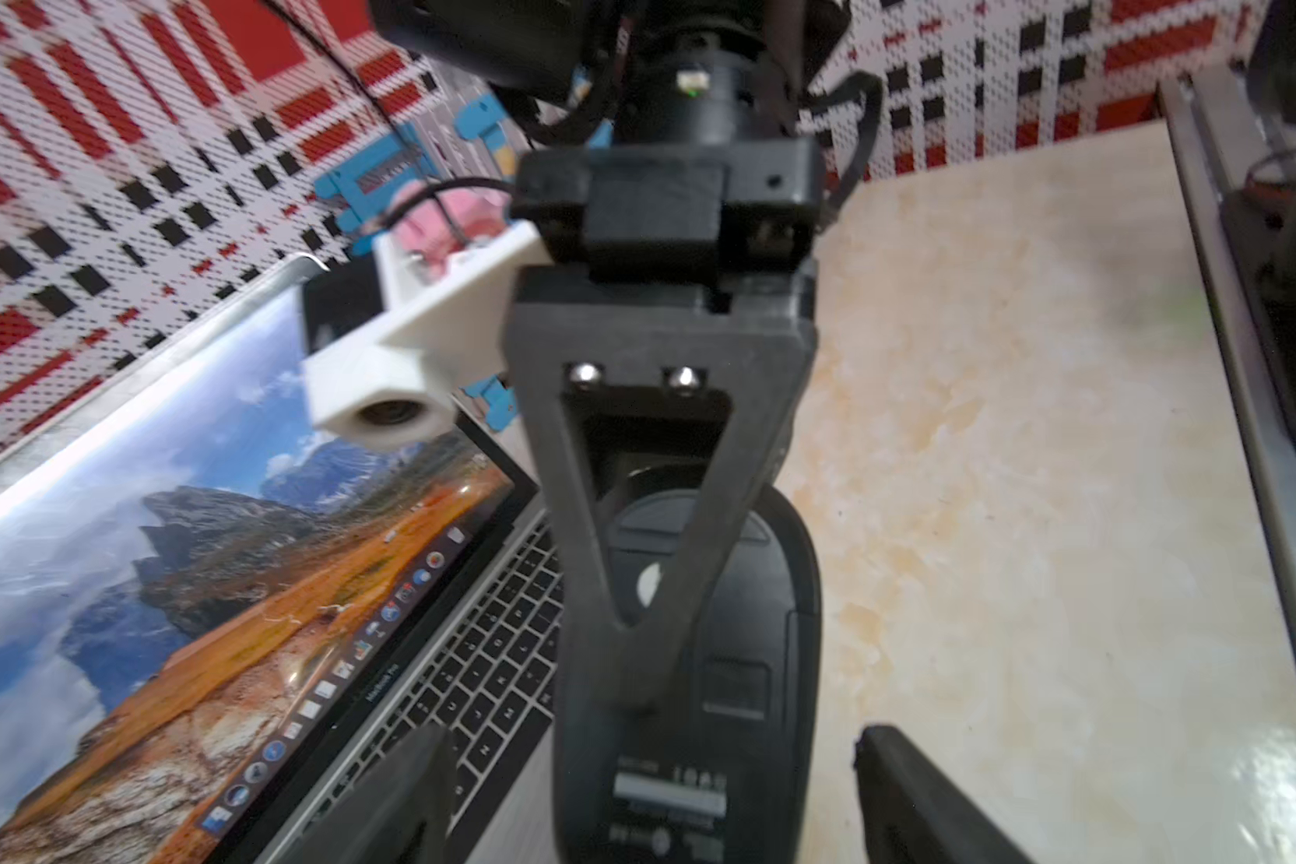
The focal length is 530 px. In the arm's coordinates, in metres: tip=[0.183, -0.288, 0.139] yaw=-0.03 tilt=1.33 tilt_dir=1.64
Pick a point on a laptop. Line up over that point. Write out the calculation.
Laptop: pixel (200, 598)
Spot straight below the gripper: (673, 783)
Gap right in the image ≈ -0.263 m
Gap up in the image ≈ 0.121 m
Image right, in the arm's axes = (cos(yaw), sin(yaw)) = (cos(-0.03), sin(-0.03)) = (1.000, -0.030)
Image up, in the arm's axes = (-sin(yaw), cos(yaw)) = (0.030, 1.000)
Move = gap right * image right + gap up * image up = -0.263 * (1.000, -0.030) + 0.121 * (0.030, 1.000) = (-0.259, 0.129) m
Goal = tip + move = (0.183, -0.288) + (-0.259, 0.129) = (-0.076, -0.159) m
Length of the move = sqrt((-0.259)^2 + 0.129^2) = 0.289 m
Already lined up (within 0.02 m)? 0.289 >= 0.02, so no
